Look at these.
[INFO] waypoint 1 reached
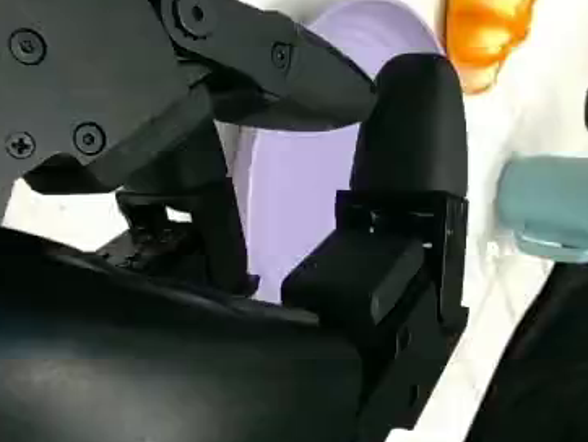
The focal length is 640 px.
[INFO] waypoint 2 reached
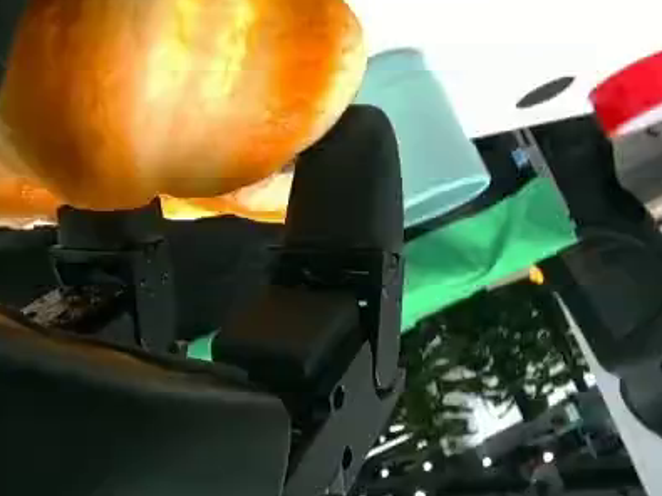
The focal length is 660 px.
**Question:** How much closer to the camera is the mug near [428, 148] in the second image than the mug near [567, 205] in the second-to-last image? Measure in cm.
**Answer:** 8.7 cm.

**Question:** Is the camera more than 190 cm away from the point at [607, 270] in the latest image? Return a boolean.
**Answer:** False

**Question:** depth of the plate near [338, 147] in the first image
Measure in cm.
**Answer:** 33.4 cm.

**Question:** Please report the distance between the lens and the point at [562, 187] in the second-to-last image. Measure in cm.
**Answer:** 48.2 cm.

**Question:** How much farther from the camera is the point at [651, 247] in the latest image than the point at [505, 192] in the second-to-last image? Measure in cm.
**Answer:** 88.0 cm.

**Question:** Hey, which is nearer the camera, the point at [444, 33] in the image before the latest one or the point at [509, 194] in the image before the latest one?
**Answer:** The point at [444, 33] in the image before the latest one.

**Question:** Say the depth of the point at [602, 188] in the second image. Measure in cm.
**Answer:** 140.6 cm.

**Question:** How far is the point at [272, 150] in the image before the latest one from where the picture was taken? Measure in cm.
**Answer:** 29.4 cm.

